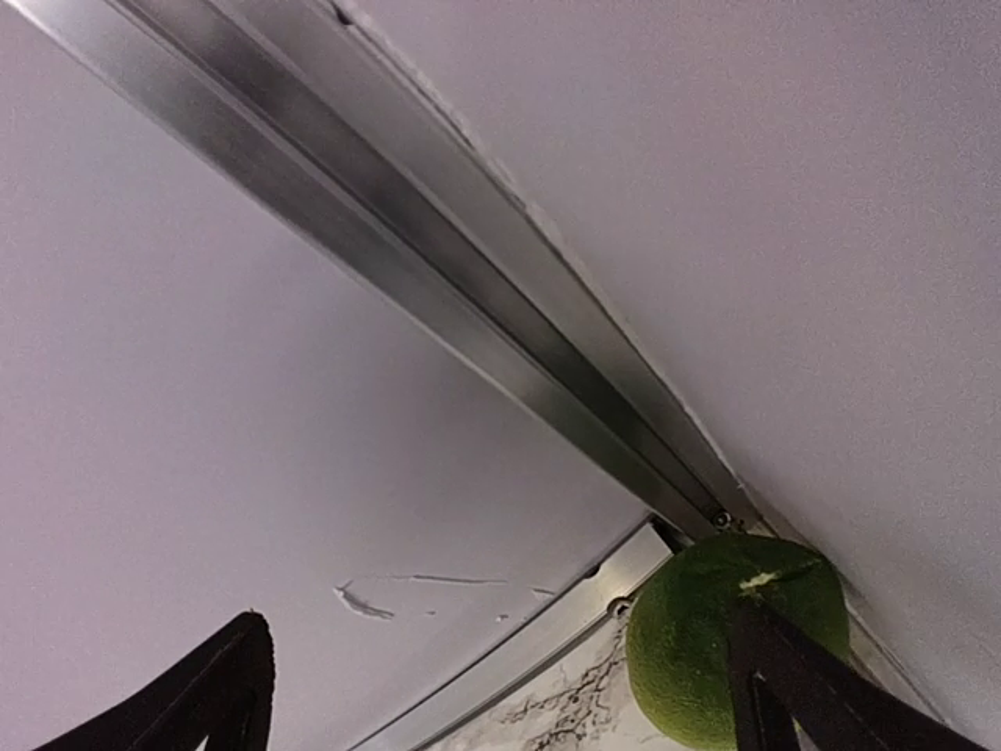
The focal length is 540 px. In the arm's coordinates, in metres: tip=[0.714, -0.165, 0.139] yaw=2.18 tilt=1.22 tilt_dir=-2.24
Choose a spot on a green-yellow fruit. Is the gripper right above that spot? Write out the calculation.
Green-yellow fruit: at (682, 610)
Where the gripper would land: (643, 666)
Gap right in the image ≈ 0.015 m
Gap up in the image ≈ 0.014 m
Image right, in the arm's axes = (cos(yaw), sin(yaw)) = (cos(2.18), sin(2.18)) = (-0.572, 0.820)
Image up, in the arm's axes = (-sin(yaw), cos(yaw)) = (-0.820, -0.572)
Move = gap right · image right + gap up · image up = 0.015 · (-0.572, 0.820) + 0.014 · (-0.820, -0.572) = (-0.020, 0.004) m
New position = tip + move = (0.714, -0.165) + (-0.020, 0.004) = (0.694, -0.161) m
Length of the move = √((-0.020)² + 0.004²) = 0.02040 m
Lined up (within 0.02 m)? 0.02040 ≥ 0.02, so no
